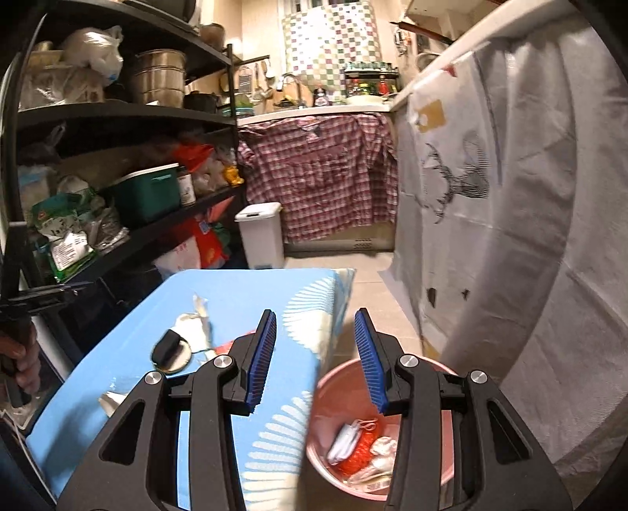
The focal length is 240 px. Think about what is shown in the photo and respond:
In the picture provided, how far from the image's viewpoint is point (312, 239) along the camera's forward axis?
1.329 m

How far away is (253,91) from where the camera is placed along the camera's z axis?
1.498 meters

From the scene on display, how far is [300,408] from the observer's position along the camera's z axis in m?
0.255

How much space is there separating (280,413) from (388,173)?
44.63 inches

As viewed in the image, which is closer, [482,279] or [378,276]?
[482,279]

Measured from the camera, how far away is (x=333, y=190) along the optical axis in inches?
47.92

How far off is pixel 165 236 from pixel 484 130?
98.3 centimetres

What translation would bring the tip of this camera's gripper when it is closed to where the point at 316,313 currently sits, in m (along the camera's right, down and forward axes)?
(0.004, 0.065, 0.307)

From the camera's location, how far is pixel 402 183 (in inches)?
37.74

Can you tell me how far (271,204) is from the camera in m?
1.200

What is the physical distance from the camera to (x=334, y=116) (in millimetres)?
1061

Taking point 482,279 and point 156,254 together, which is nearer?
point 482,279

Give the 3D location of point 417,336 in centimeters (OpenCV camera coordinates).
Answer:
(35.7, 27.1, 75.0)

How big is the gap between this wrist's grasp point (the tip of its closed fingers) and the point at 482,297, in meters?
0.287

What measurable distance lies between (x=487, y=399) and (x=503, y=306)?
0.291 m

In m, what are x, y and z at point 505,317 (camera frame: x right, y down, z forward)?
(0.267, 0.083, 0.250)

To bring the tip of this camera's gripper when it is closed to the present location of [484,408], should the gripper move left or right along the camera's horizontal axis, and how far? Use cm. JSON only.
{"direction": "right", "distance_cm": 5.0}

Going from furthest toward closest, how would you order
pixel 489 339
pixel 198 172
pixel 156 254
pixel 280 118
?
pixel 280 118 → pixel 198 172 → pixel 156 254 → pixel 489 339

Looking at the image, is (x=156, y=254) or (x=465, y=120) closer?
(x=465, y=120)

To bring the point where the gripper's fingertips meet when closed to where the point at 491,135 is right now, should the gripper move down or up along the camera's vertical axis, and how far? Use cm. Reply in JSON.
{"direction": "up", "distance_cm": 23.1}

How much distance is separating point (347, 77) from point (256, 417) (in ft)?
6.145

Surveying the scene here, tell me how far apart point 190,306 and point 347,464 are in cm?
47.2

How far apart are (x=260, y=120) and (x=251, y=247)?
673 mm

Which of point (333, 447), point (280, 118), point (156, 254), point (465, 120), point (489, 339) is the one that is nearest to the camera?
point (489, 339)

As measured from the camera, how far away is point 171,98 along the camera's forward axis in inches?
26.03

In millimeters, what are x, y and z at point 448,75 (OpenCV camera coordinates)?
(251, -339, 298)

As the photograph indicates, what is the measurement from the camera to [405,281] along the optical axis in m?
0.985
